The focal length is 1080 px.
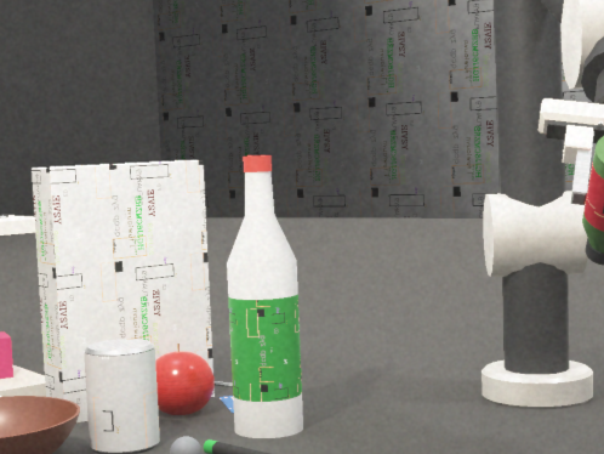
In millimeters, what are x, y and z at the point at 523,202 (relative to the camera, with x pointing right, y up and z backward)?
(253, 28, -1248)

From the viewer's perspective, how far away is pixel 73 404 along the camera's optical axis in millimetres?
1120

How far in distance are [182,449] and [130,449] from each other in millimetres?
90

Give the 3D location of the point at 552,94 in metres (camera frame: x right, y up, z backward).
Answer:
(0.287, 0.152, -1.252)

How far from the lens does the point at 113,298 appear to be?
1.267 meters

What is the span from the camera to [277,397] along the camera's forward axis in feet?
3.775

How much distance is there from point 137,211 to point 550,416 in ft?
1.734

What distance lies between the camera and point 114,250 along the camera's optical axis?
4.152 ft

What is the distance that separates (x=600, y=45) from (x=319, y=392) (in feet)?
1.923

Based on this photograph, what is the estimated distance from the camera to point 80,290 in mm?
1242

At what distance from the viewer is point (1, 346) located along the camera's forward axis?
1428 millimetres

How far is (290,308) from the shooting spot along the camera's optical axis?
1156 millimetres

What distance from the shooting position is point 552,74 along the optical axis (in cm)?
125.3

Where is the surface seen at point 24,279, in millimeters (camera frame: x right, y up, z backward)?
(-709, -135, -2743)

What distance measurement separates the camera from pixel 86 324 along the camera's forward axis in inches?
49.12
